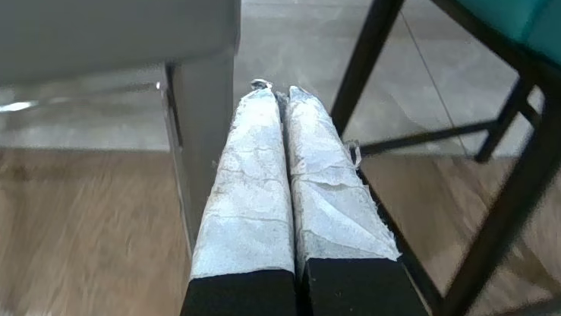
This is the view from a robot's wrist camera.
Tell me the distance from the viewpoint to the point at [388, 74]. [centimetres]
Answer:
124.4 centimetres
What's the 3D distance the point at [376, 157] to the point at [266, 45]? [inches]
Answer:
17.7 inches
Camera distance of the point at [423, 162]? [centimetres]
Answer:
105.0 centimetres
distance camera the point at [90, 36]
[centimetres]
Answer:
32.8 centimetres
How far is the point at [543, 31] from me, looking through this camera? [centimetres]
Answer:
37.1 centimetres
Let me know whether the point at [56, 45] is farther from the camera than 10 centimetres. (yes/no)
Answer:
Yes
